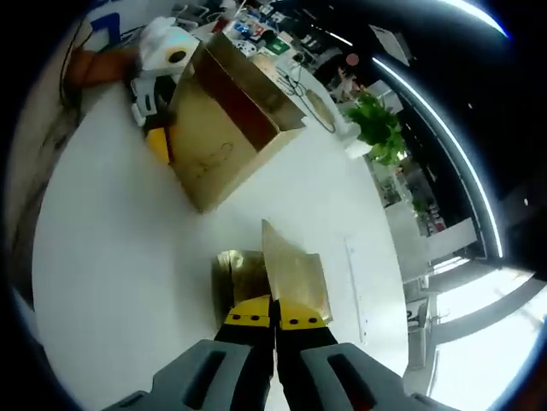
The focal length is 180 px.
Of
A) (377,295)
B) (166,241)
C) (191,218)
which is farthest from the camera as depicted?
(377,295)

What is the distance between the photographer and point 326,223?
0.407 m

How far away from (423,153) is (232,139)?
20.500 feet

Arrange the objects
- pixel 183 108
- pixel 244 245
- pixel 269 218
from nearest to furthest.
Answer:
pixel 183 108, pixel 244 245, pixel 269 218

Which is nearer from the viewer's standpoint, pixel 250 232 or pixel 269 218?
pixel 250 232

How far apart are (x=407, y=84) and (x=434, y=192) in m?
3.258

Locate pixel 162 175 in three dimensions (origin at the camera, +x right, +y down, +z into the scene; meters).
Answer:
(-0.145, -0.043, 0.187)

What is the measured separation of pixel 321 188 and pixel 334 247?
0.503 ft

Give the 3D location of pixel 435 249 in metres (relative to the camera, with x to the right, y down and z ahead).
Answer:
(4.048, 1.003, 3.411)

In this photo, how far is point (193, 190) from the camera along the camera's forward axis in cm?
19.2

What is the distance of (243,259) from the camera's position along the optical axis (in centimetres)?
19.2

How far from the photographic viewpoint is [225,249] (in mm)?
214

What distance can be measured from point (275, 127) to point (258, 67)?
0.607 m

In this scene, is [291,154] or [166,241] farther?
[291,154]

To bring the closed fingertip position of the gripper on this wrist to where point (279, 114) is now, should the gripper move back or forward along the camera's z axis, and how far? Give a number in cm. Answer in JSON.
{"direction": "back", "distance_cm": 2.0}

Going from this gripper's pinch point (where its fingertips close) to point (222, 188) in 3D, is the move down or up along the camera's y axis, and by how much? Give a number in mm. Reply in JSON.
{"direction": "up", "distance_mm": 76}

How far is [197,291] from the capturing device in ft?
0.550

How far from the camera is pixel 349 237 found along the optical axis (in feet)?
1.523

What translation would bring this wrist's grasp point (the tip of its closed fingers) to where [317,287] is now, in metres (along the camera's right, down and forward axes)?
(0.043, 0.057, 0.123)

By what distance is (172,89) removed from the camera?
0.178 m

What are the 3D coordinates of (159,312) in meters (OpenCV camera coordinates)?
(-0.119, 0.099, 0.128)

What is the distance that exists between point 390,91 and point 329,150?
548.6 centimetres

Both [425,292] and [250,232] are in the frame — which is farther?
[425,292]

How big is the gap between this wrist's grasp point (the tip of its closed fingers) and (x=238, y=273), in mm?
77

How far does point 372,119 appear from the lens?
62.2 cm

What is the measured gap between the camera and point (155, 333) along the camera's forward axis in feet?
0.373

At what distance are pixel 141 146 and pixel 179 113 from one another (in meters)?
0.082
